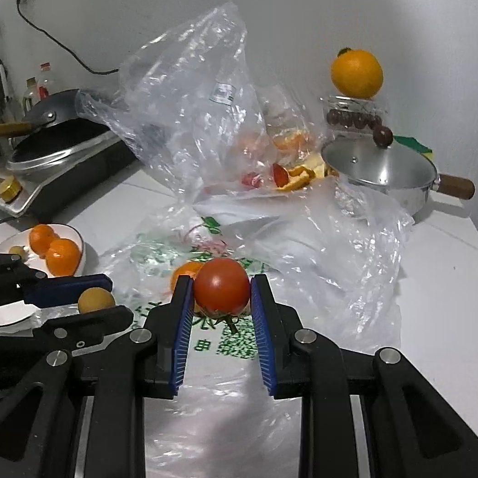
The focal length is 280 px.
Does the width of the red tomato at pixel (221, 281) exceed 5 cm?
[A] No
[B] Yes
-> A
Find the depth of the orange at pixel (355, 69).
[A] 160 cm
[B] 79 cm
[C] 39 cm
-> C
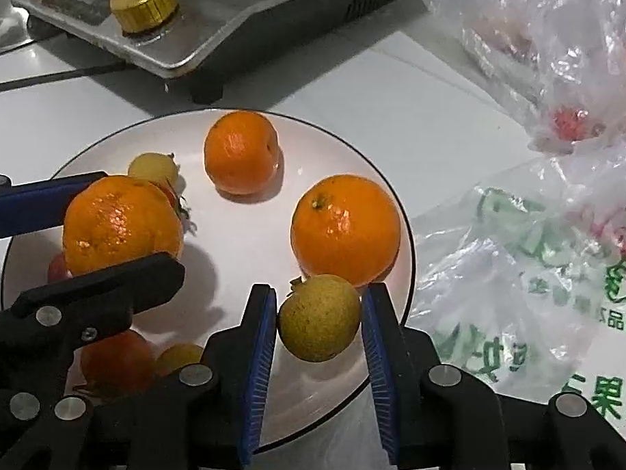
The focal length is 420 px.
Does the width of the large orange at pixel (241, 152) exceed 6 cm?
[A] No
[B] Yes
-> A
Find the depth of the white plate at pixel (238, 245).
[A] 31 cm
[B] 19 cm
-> B
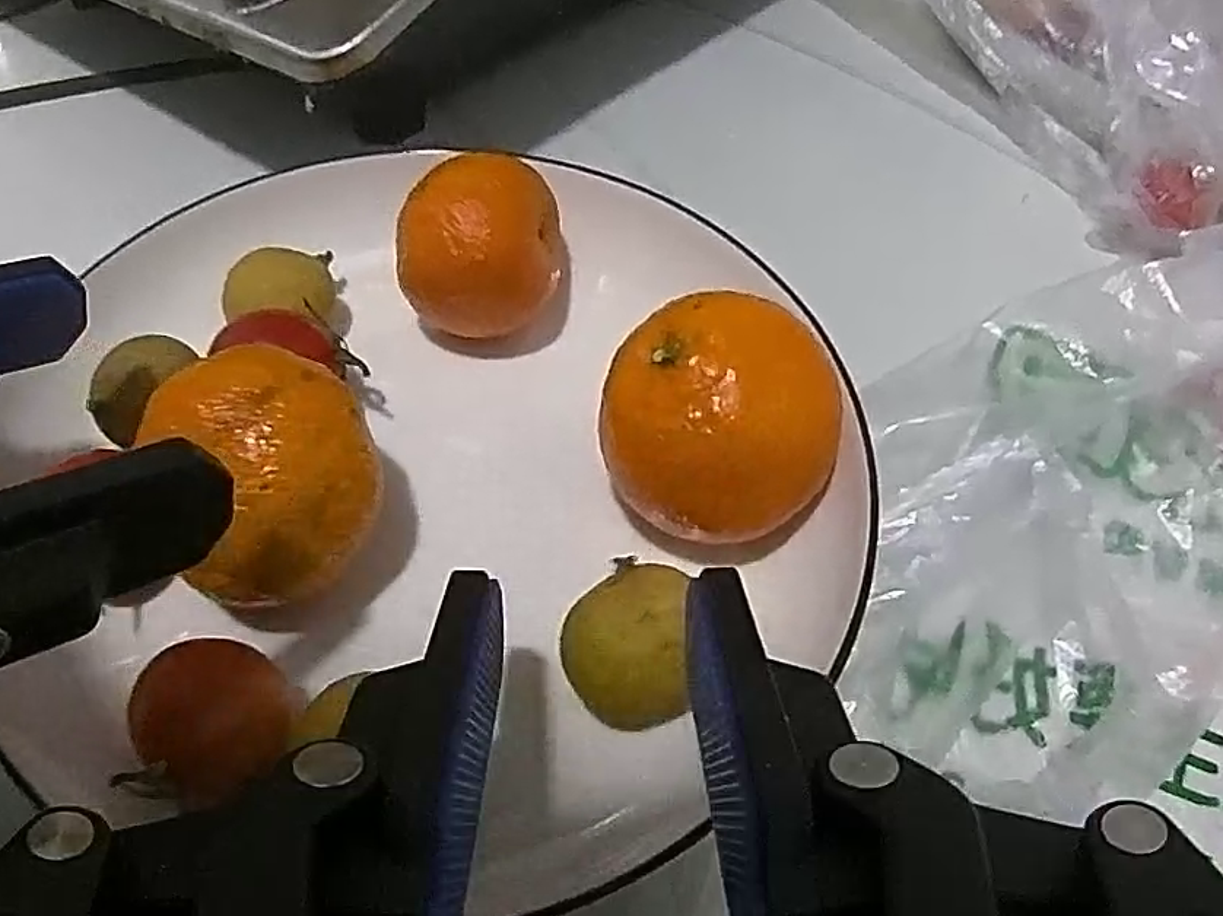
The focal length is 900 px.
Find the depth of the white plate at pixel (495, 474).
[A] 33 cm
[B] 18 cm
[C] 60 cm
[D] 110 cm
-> B
